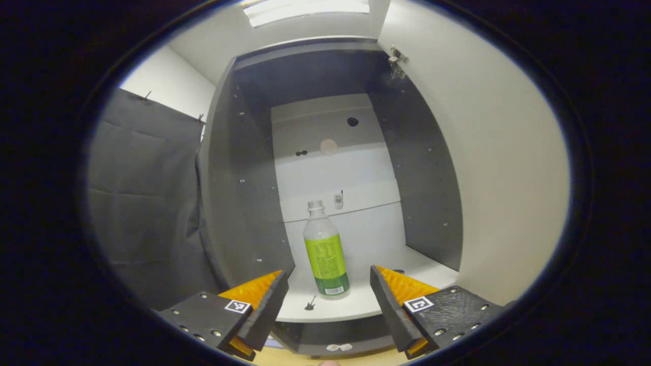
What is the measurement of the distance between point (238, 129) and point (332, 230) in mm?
292

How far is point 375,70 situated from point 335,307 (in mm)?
686

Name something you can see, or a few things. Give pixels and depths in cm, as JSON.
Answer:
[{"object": "bottle", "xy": [325, 251], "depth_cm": 25.0}]

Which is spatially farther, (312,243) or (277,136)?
(277,136)

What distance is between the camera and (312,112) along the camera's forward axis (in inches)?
20.88

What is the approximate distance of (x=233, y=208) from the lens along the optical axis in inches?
9.07

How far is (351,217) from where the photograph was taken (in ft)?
1.527

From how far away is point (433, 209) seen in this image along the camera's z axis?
29.5cm

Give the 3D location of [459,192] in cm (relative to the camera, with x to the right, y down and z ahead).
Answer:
(22.0, 1.5, 19.7)

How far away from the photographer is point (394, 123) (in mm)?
397

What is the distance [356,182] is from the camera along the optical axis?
1.586 ft

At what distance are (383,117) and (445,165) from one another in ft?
1.030

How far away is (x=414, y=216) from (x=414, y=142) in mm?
224

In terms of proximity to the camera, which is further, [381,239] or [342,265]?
[381,239]

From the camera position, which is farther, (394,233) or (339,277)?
(394,233)

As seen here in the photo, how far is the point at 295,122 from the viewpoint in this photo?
0.523m

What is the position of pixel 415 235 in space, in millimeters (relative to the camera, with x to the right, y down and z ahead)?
(259, 163, 392)

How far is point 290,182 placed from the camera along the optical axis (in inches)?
19.10
